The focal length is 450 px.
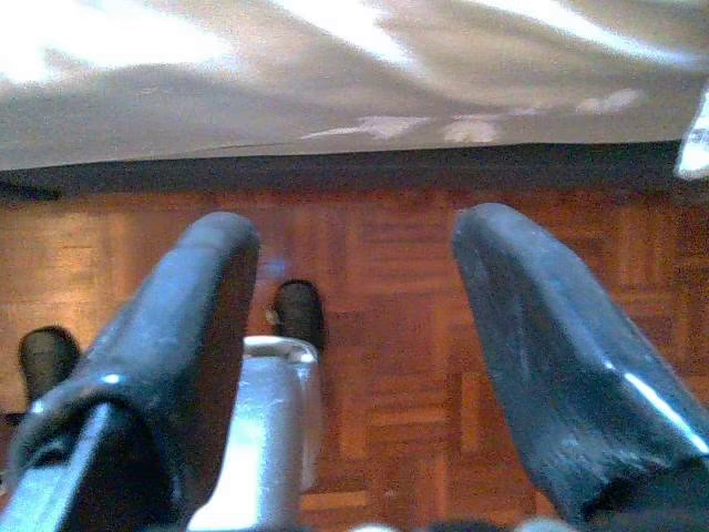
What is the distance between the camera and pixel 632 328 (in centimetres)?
6.0

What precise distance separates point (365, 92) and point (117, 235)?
503 millimetres

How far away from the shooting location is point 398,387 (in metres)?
0.69

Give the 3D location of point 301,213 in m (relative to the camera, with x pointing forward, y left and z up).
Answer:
(0.659, 0.076, 0.073)

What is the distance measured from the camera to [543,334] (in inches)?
2.53

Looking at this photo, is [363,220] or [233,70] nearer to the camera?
[233,70]

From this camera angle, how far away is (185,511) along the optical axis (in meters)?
0.06

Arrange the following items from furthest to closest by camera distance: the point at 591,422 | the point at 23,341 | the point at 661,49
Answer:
1. the point at 23,341
2. the point at 661,49
3. the point at 591,422

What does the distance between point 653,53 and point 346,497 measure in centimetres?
70.7

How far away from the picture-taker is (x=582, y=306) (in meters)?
0.06

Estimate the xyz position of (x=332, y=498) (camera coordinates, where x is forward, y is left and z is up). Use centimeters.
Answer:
(71.9, 3.3, -38.2)

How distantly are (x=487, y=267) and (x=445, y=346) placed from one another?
62.7cm

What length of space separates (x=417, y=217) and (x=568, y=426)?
615mm

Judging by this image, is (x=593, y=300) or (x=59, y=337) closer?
(x=593, y=300)

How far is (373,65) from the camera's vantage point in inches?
10.43

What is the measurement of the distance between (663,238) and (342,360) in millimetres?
545

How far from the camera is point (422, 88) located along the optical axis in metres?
0.28

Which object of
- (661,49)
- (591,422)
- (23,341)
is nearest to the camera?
(591,422)

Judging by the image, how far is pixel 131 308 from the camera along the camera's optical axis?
62 mm

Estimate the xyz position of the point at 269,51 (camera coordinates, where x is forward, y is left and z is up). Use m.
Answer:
(0.253, 0.048, 0.121)

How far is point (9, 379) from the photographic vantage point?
0.67 m

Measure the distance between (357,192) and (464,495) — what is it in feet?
1.70

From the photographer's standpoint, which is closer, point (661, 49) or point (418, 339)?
point (661, 49)
